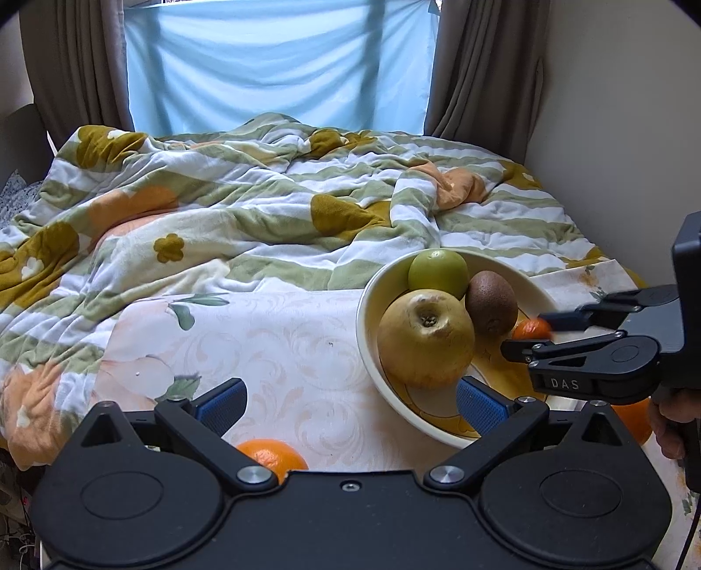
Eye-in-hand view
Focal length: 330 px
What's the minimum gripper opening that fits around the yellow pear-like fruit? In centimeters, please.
6.8
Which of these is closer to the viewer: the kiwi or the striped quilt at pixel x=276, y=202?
kiwi
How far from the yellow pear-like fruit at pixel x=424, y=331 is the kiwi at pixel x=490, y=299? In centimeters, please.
8.5
